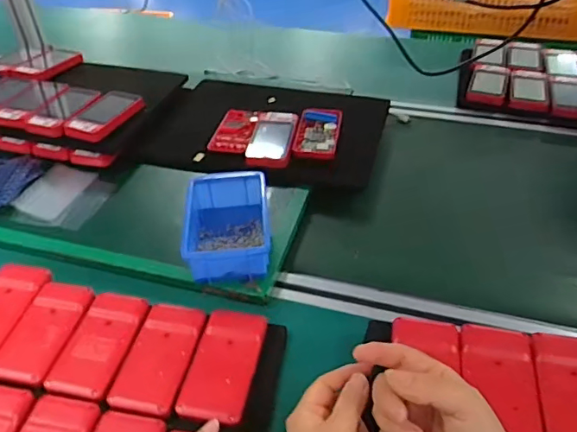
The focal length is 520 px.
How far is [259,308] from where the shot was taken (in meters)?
0.589

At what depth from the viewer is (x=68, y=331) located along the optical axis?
1.801 ft

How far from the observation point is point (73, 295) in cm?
58.7

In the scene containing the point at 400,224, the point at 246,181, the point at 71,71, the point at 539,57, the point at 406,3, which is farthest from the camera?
the point at 406,3

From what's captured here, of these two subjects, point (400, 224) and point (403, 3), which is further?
point (403, 3)

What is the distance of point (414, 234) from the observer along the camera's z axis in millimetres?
746

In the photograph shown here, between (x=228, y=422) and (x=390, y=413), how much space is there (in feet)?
0.577

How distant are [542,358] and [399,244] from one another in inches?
12.51

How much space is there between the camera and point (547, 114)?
1018 millimetres

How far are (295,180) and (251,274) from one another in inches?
9.01

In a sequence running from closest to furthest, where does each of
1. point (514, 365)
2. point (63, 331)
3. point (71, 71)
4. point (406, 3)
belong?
point (514, 365), point (63, 331), point (71, 71), point (406, 3)

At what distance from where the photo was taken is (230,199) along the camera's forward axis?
690 millimetres

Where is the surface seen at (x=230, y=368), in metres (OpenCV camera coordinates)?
(-0.057, 0.150, 0.509)

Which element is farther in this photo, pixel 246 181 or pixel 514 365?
pixel 246 181

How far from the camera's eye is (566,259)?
814mm

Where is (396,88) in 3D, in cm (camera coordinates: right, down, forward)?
(27.5, -32.3, 131.4)

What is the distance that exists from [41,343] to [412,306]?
0.398 metres

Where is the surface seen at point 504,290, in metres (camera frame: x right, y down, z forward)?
(0.277, 0.096, 0.665)

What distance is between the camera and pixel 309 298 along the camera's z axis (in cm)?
60.3

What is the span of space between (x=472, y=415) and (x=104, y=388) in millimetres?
341

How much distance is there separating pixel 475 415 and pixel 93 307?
1.349ft

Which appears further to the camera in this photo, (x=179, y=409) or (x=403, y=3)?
(x=403, y=3)

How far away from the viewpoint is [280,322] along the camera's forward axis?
580mm
